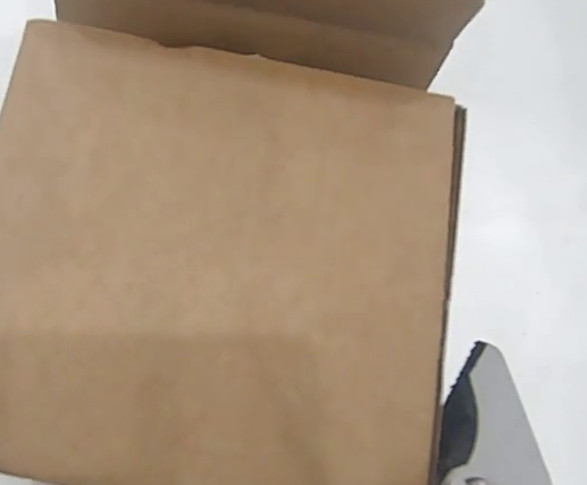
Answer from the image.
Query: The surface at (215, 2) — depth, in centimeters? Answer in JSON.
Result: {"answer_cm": 10.1}
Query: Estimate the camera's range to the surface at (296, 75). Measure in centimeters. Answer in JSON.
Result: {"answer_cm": 11.4}
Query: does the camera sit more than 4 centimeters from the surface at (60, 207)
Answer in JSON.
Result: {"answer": true}
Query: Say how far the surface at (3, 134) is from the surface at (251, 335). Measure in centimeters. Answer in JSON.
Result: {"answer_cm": 6.0}
